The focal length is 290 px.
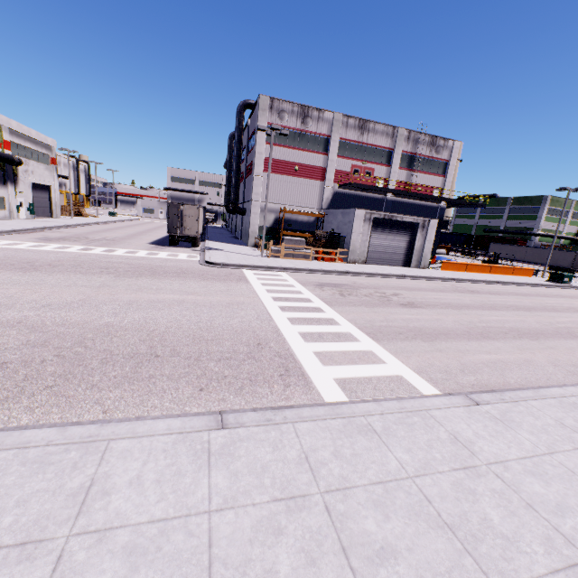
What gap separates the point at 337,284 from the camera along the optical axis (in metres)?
17.6

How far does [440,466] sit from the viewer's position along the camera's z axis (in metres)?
4.12

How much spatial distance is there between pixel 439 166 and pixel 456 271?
14564 mm

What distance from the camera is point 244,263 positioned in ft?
66.1

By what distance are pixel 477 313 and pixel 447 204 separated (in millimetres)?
27660

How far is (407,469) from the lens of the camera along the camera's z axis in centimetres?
401

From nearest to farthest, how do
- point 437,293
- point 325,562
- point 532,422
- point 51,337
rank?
point 325,562, point 532,422, point 51,337, point 437,293

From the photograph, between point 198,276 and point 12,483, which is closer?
point 12,483

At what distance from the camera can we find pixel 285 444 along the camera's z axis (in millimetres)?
4203

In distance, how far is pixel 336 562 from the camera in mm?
2803

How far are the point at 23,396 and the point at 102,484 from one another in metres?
2.97

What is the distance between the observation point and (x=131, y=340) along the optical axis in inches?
293

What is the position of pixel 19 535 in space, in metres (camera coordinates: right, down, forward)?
(-2.55, 2.33, 2.73)

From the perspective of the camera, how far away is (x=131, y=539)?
110 inches

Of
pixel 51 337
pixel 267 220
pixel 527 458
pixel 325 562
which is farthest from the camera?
pixel 267 220

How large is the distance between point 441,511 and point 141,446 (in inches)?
152

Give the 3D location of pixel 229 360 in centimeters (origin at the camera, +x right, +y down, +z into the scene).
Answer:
(-143, 174, 699)

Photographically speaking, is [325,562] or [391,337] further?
[391,337]

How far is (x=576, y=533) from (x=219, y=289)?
12.4 metres

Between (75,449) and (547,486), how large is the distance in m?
6.37

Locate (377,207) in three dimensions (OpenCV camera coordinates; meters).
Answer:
(10.73, -9.85, 34.84)

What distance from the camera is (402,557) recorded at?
2904 millimetres

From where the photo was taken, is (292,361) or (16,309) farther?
(16,309)
